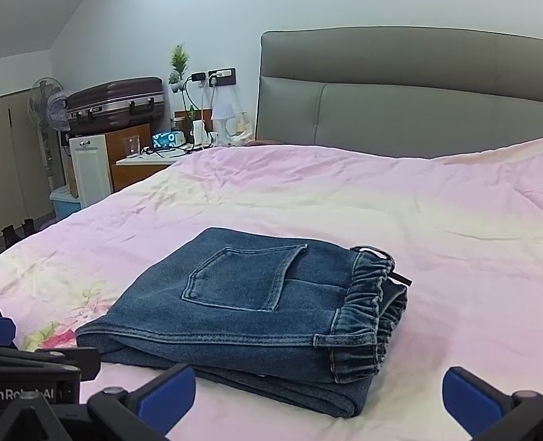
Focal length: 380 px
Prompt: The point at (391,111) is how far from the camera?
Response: roughly 140.2 centimetres

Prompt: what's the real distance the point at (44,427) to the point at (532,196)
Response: roughly 96.9 centimetres

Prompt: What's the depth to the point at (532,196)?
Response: roughly 77.4 centimetres

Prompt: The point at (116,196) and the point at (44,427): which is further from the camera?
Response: the point at (116,196)

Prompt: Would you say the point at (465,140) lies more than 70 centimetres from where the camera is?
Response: yes

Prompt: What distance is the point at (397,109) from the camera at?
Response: roughly 138.9 centimetres

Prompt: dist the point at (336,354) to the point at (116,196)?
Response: roughly 81.8 centimetres

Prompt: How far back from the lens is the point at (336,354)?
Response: roughly 33.1 centimetres

